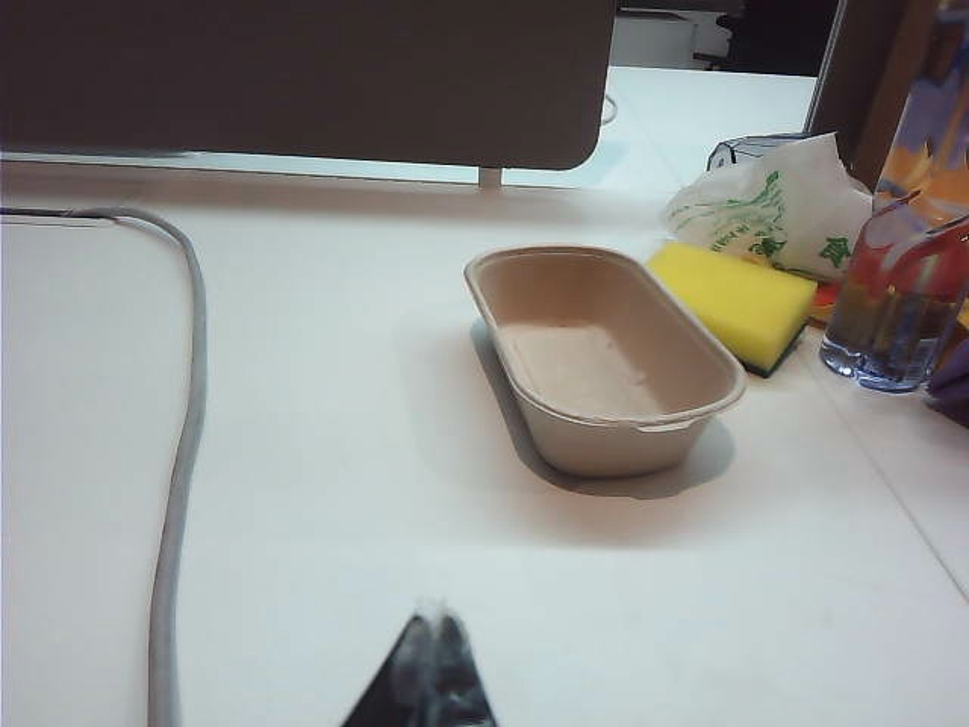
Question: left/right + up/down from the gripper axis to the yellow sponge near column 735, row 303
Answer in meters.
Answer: 0.146 m to the right, then 0.103 m down

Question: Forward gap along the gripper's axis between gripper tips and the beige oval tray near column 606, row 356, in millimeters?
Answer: ~292 mm

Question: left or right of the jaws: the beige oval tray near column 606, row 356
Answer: right

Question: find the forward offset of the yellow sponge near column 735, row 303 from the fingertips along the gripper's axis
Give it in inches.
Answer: ~12.1 in

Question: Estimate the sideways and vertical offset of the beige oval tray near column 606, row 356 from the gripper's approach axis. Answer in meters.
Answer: 0.071 m to the right, then 0.131 m down

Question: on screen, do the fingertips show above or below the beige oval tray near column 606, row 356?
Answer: below

